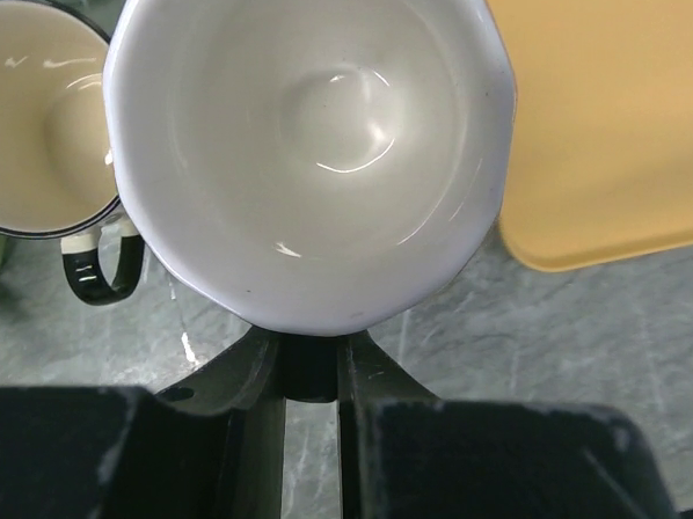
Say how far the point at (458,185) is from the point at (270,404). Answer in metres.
0.058
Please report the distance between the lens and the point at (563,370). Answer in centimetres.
29.8
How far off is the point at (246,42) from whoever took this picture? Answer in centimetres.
9.6
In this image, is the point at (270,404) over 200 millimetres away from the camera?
No.
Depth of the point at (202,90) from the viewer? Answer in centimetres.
9.8
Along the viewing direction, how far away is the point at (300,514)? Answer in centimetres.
29.5
